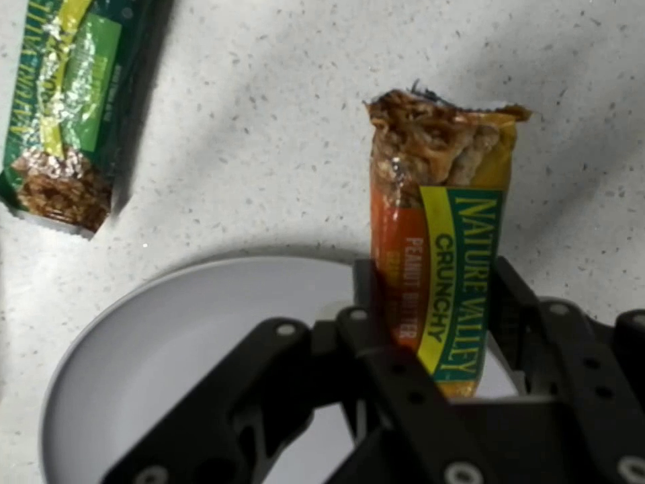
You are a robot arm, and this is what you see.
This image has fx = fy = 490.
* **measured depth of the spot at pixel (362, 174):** 0.226 m
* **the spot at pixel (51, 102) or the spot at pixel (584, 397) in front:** The spot at pixel (584, 397)
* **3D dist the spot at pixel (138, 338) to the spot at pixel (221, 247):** 0.065 m
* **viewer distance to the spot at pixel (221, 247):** 0.242 m
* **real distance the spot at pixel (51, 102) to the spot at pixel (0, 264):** 0.101 m
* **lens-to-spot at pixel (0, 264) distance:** 0.251 m
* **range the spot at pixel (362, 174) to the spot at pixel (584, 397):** 0.156 m
